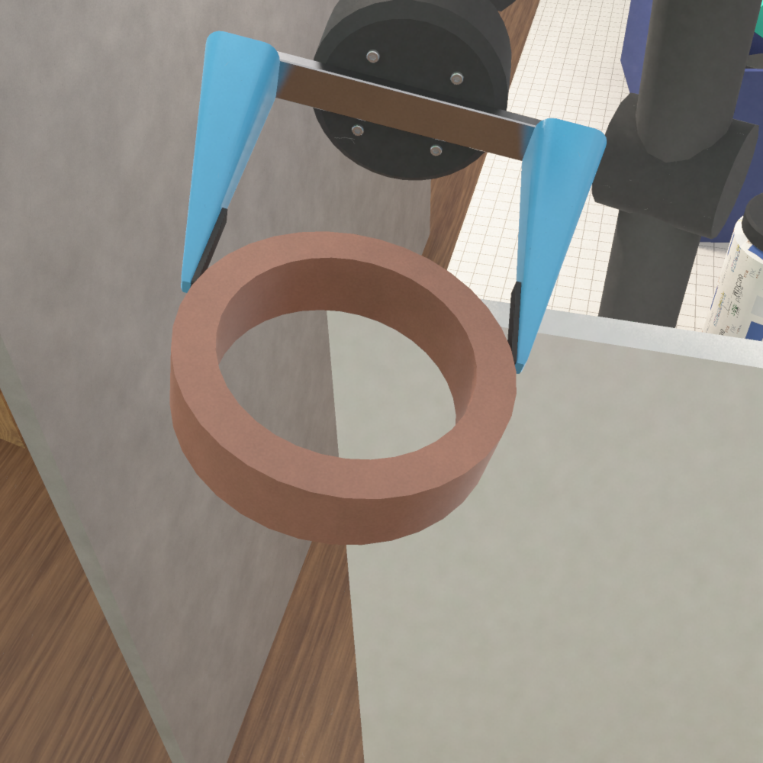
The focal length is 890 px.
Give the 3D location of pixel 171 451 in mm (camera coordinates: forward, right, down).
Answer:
(868, -205, 68)

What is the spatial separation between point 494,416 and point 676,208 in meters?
0.357

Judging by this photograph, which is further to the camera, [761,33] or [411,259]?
[761,33]

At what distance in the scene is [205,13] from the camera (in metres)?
0.782

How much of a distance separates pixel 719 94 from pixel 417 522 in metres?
0.375

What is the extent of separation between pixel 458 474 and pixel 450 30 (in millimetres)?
187

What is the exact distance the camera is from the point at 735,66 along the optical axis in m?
0.495

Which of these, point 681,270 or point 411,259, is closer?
point 411,259

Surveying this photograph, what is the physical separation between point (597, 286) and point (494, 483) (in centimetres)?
31.7

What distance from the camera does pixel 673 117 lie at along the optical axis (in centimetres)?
51.9

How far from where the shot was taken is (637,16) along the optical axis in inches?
40.33

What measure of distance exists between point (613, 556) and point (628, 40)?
73.7 cm

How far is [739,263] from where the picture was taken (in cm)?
64.8

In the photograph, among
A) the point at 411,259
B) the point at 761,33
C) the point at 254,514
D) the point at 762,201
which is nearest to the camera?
the point at 254,514

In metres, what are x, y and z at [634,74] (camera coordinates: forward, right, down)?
(1.032, 0.293, -0.355)

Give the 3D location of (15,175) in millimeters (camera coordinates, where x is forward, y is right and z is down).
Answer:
(565, -232, -131)

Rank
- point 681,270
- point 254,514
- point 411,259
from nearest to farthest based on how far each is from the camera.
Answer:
1. point 254,514
2. point 411,259
3. point 681,270

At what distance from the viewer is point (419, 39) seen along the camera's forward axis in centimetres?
34.2

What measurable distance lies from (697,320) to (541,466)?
313mm

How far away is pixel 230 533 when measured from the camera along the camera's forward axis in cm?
107.6

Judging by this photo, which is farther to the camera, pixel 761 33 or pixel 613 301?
pixel 761 33

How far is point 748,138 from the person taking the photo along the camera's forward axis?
0.537 meters

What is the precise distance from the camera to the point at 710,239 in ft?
2.767
